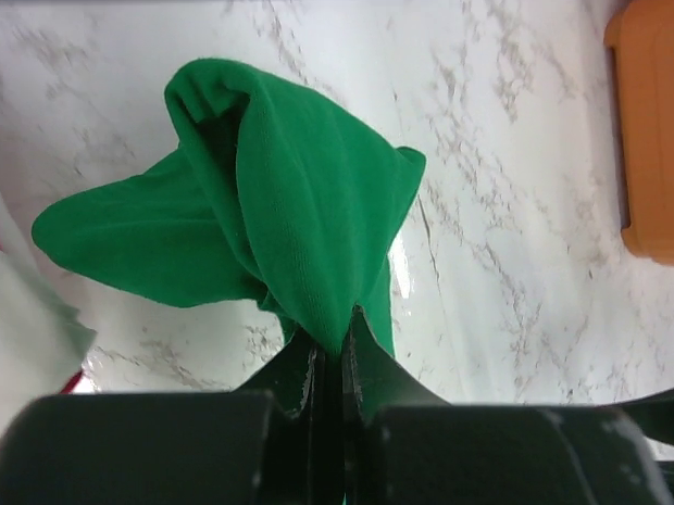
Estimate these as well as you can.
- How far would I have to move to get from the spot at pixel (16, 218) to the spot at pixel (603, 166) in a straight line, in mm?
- Roughly 619 millimetres in a straight line.
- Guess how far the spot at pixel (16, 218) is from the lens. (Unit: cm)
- Around 27.0 centimetres.
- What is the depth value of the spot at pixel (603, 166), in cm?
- Roughly 54.3 centimetres from the viewpoint.
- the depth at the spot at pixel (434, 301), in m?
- It's 0.421 metres away.
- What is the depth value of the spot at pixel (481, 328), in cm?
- Depth: 45.0 centimetres.
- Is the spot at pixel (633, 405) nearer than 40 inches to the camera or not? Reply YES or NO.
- YES.
